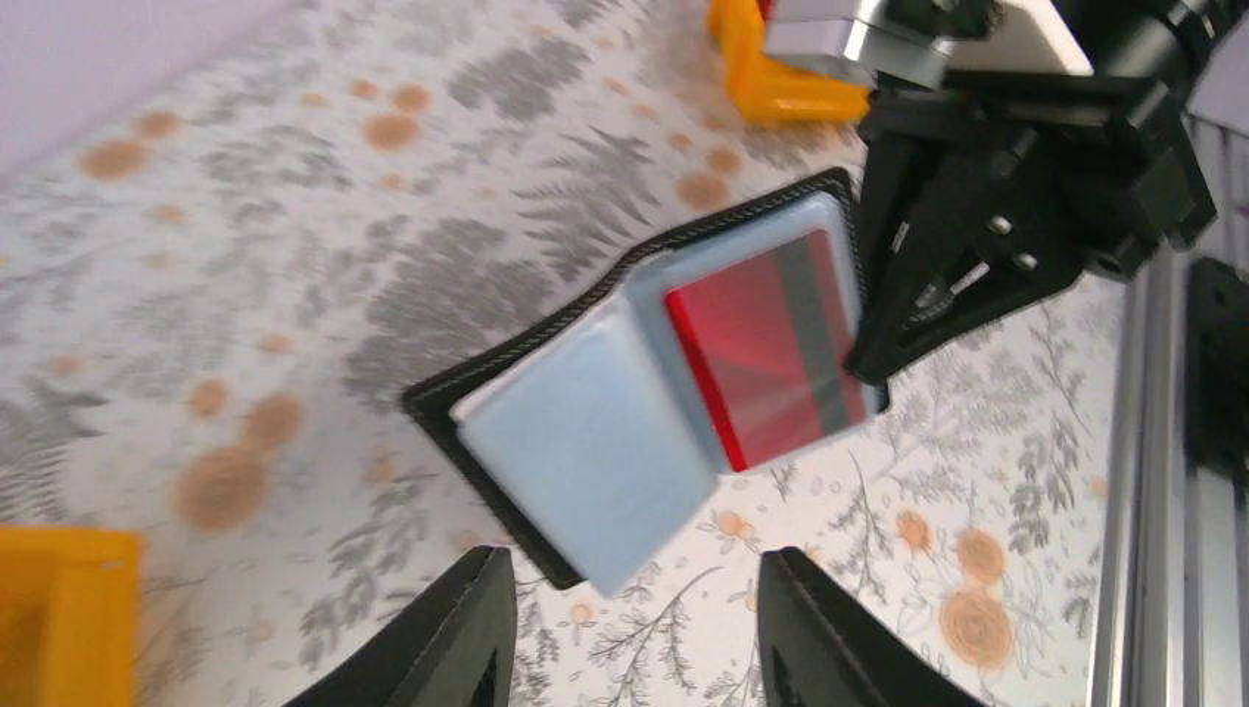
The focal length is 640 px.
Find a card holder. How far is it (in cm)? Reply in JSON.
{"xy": [570, 419], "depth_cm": 18.9}
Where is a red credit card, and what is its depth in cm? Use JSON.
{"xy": [760, 317], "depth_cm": 20.3}
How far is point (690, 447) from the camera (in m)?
0.217
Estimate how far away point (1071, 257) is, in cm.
20.3
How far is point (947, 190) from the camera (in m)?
0.195
